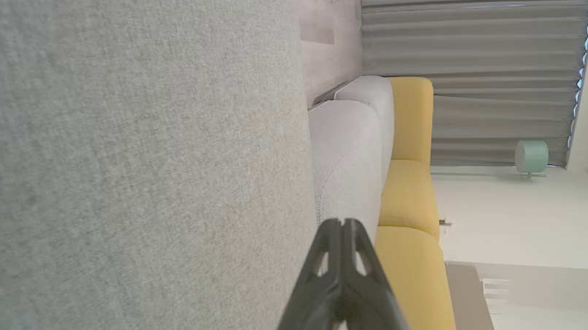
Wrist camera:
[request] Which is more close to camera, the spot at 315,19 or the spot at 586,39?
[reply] the spot at 315,19
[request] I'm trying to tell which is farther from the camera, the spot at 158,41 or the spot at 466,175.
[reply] the spot at 466,175
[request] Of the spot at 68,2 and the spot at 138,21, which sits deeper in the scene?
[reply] the spot at 138,21
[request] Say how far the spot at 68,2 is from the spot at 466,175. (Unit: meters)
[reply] 3.58m
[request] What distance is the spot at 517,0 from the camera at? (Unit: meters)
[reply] 3.05m
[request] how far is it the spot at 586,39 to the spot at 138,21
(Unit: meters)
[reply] 4.01m
